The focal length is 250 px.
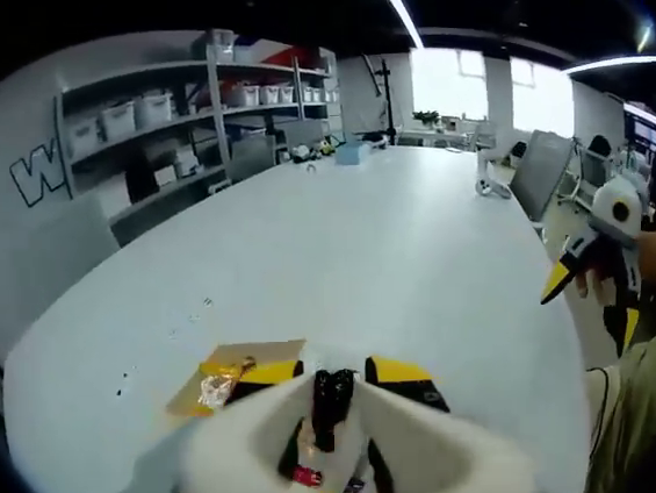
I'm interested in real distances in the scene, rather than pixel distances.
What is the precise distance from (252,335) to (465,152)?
1666 mm

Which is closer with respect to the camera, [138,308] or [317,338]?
[317,338]

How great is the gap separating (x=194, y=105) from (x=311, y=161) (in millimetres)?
1572

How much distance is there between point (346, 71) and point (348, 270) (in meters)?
5.320

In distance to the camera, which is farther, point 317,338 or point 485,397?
point 317,338

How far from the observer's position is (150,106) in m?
1.298

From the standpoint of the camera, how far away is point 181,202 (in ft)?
7.226

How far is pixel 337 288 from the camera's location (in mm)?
381

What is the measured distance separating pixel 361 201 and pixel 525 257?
0.467 m

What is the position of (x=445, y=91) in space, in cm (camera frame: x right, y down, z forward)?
(243.6, -325.3, 393.9)

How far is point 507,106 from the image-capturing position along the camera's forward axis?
343.3 cm

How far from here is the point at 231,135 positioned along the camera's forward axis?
270.1 cm

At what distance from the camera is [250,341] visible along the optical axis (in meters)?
0.302

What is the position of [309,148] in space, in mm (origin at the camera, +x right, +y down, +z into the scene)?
(-113, -593, 1399)

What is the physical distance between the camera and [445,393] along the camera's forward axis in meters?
0.205

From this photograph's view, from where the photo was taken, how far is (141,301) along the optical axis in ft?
1.272

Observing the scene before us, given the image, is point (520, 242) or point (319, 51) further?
point (319, 51)

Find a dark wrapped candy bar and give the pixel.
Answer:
(330, 405)

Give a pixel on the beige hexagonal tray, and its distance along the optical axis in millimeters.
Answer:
[253,356], 258 millimeters

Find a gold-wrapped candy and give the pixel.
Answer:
(218, 384)
